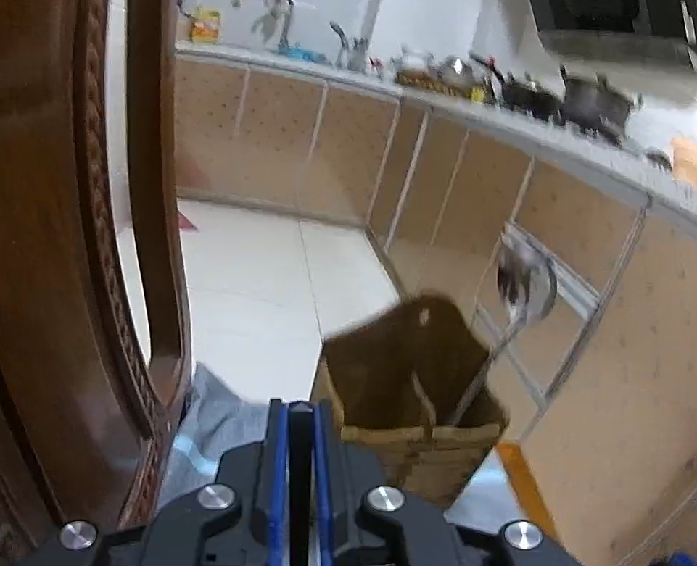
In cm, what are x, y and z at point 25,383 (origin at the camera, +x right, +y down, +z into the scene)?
(-11.1, 3.4, 12.1)

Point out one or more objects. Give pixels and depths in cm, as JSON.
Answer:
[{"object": "wooden utensil holder", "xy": [407, 388], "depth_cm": 34.4}, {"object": "metal spoon", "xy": [523, 280], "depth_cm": 35.4}]

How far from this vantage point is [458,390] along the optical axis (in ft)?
1.202

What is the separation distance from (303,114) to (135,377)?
2.005 m

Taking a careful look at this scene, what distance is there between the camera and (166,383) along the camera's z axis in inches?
12.25

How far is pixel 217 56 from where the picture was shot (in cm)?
183.8

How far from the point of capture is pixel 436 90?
6.288ft

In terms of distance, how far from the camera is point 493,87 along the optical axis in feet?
6.008

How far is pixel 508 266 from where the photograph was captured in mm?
371

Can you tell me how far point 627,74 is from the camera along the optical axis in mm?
1304

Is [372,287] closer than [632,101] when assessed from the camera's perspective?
No

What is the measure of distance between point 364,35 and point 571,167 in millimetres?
1684

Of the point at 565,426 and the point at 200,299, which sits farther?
the point at 200,299

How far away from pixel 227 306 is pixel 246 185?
38.01 inches

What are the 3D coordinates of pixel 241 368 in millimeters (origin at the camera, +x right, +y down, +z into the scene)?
(-285, 229, 1154)

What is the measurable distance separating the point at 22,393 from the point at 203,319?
48.31 inches

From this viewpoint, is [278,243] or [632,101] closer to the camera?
[632,101]

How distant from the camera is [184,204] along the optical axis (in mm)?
2076
